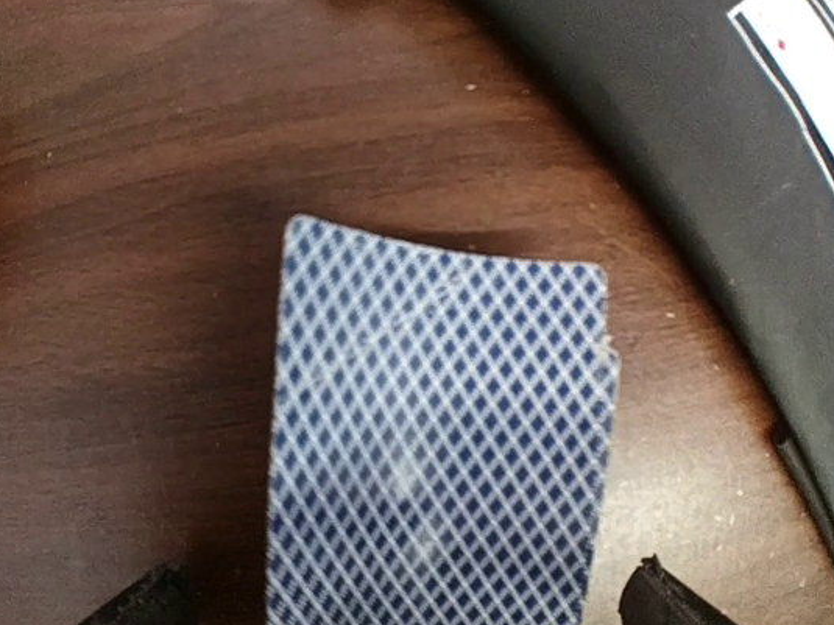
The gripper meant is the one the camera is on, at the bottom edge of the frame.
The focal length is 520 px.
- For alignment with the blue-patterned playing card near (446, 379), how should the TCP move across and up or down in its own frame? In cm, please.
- Right by 0.6cm; up by 4.3cm.
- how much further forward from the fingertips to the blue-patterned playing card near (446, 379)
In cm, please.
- Approximately 1.2cm.
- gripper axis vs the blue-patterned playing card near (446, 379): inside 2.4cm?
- No.
